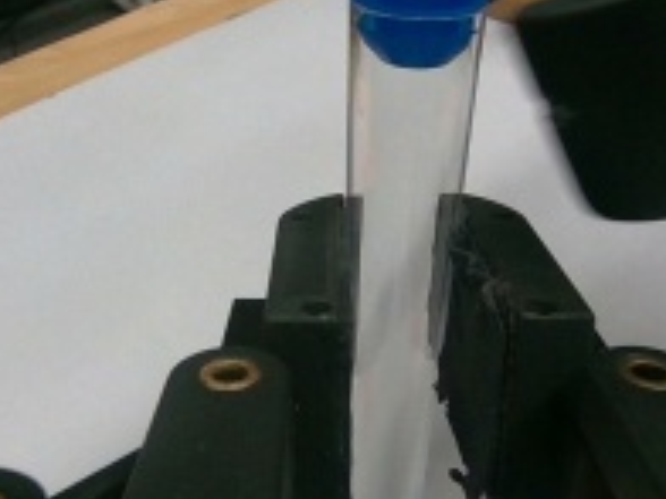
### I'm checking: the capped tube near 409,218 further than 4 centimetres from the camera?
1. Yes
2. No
1

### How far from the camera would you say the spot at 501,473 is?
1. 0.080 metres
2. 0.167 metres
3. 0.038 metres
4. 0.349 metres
1

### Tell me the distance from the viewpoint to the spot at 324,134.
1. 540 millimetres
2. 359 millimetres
2

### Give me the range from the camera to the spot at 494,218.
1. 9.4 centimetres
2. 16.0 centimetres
1

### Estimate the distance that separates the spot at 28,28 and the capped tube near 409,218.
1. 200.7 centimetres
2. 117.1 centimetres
1

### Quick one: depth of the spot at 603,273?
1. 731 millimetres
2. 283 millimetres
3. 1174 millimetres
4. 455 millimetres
2

